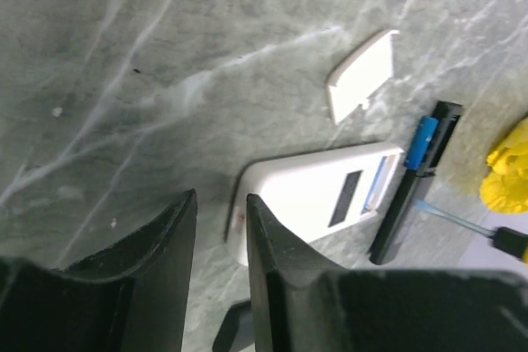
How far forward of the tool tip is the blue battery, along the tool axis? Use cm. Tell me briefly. 10.9 centimetres.
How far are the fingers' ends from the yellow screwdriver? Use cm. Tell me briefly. About 15.4 centimetres straight-line.
